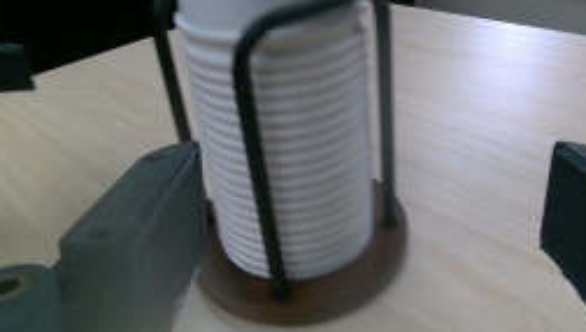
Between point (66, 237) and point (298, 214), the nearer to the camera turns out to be point (66, 237).
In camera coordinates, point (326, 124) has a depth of 18.4 centimeters.
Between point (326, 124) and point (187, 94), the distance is 26.8 centimeters.
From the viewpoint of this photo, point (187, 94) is 42.9 centimeters away.
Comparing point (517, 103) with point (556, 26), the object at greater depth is point (556, 26).
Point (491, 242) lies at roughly 23.9 centimeters from the camera.
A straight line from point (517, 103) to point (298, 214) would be 23.1 centimeters long.
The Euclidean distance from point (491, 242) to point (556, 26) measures 148.8 centimeters.
